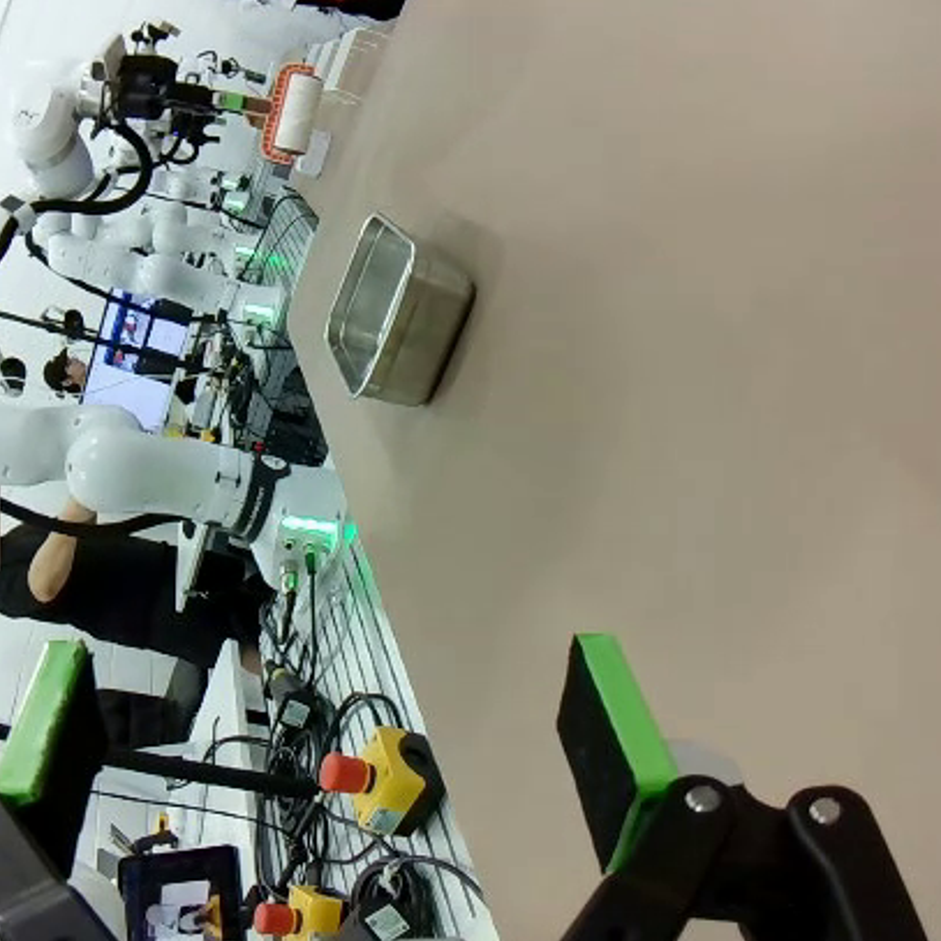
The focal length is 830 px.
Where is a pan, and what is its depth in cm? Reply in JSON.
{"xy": [396, 310], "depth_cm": 58.3}
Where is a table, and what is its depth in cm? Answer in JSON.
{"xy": [761, 331], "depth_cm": 31.3}
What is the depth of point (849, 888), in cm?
7.5
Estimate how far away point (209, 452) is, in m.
1.140
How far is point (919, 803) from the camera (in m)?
0.188
